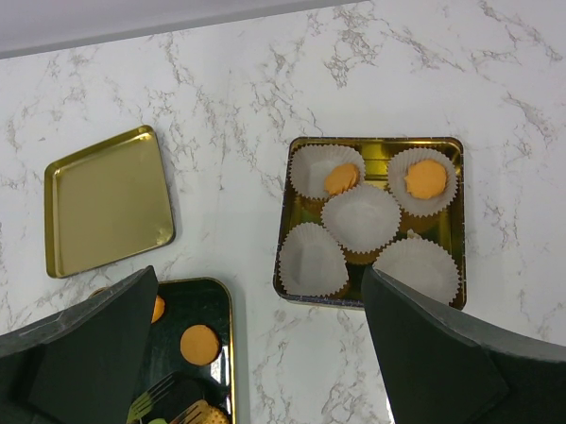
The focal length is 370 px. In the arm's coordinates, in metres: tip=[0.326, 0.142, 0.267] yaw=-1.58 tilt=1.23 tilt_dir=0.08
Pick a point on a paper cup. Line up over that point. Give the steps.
Paper cup: pixel (313, 269)
Spot straight below the gripper: (319, 330)
Gap right in the image ≈ 0.000 m
Gap up in the image ≈ 0.057 m
Image right, in the arm's axes = (cos(yaw), sin(yaw)) = (cos(-1.58), sin(-1.58)) = (-0.009, -1.000)
Image up, in the arm's axes = (-sin(yaw), cos(yaw)) = (1.000, -0.009)
Move = gap right × image right + gap up × image up = 0.000 × (-0.009, -1.000) + 0.057 × (1.000, -0.009) = (0.057, -0.001) m
Goal = tip + move = (0.326, 0.142) + (0.057, -0.001) = (0.383, 0.141) m
Distance to move = √(0.057² + (-0.001)²) = 0.057 m
Already lined up (within 0.02 m)? 0.057 ≥ 0.02, so no
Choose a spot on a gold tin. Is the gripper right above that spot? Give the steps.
Gold tin: pixel (107, 197)
Spot straight below the gripper: (319, 330)
Gap right in the image ≈ -0.271 m
Gap up in the image ≈ 0.177 m
Image right, in the arm's axes = (cos(yaw), sin(yaw)) = (cos(-1.58), sin(-1.58)) = (-0.009, -1.000)
Image up, in the arm's axes = (-sin(yaw), cos(yaw)) = (1.000, -0.009)
Move = gap right × image right + gap up × image up = -0.271 × (-0.009, -1.000) + 0.177 × (1.000, -0.009) = (0.179, 0.269) m
Goal = tip + move = (0.326, 0.142) + (0.179, 0.269) = (0.505, 0.411) m
Distance to move = √(0.179² + 0.269²) = 0.323 m
Lined up (within 0.02 m)? 0.323 ≥ 0.02, so no
